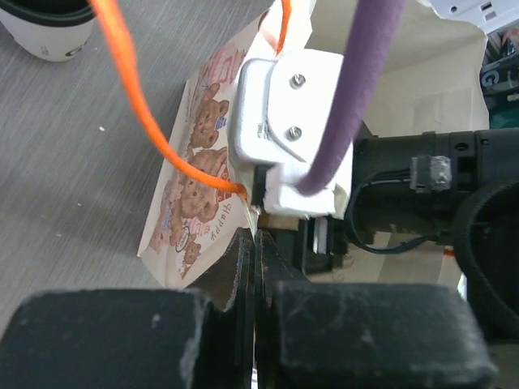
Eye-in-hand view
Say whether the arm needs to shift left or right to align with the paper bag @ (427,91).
Right
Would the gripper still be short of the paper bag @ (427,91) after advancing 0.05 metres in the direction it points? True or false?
True
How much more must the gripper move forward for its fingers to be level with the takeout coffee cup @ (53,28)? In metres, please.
About 0.153 metres
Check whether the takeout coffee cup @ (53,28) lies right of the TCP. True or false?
False
